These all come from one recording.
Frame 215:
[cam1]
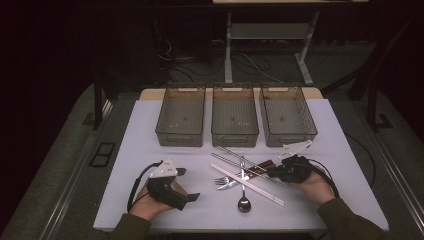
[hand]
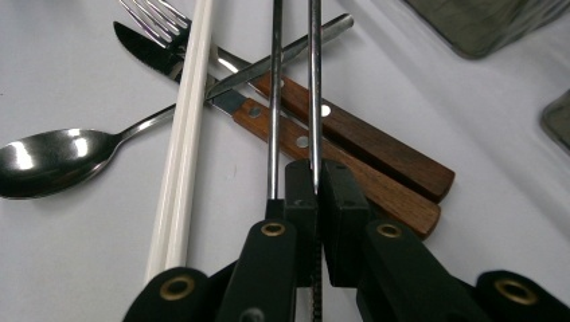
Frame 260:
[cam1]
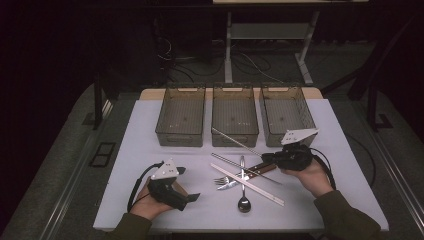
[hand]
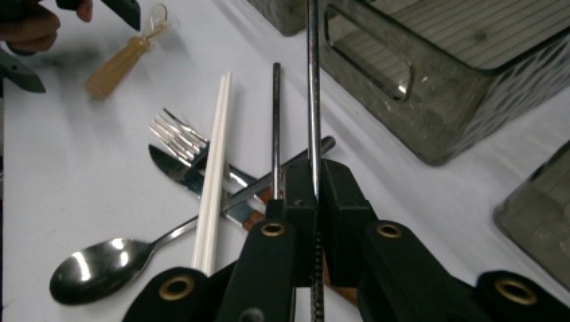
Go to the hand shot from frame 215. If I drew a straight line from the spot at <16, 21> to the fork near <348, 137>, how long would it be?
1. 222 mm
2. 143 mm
1. 222 mm
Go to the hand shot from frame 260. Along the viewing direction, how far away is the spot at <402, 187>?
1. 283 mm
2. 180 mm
2. 180 mm
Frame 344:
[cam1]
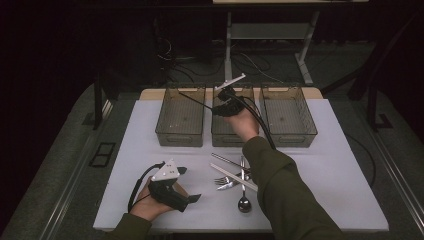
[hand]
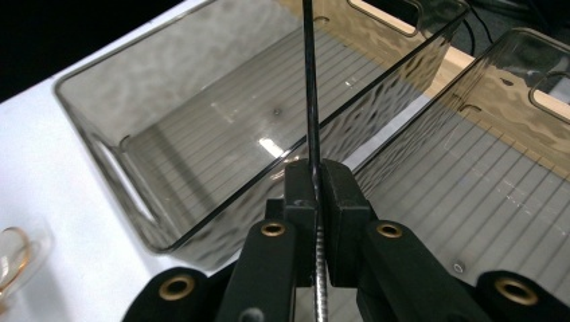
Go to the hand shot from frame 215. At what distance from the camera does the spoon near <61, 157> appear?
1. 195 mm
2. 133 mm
2. 133 mm
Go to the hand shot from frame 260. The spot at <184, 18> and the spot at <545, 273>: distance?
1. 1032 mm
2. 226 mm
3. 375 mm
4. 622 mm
3. 375 mm
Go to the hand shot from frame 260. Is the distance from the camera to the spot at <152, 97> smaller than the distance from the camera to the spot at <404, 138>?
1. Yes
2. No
2. No
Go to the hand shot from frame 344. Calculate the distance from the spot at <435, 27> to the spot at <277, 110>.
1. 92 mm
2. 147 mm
2. 147 mm
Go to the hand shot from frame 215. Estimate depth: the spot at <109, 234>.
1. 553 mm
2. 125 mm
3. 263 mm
2. 125 mm
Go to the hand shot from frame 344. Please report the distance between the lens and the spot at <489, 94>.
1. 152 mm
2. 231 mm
2. 231 mm
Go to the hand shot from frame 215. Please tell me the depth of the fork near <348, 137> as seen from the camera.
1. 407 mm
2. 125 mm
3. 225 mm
2. 125 mm
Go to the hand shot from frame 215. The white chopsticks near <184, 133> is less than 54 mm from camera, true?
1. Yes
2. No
2. No
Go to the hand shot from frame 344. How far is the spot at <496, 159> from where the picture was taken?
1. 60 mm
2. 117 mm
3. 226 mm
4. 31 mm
3. 226 mm
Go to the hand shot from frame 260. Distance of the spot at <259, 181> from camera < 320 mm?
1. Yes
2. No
1. Yes
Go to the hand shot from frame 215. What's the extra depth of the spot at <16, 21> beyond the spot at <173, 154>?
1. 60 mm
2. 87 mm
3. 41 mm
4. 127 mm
1. 60 mm
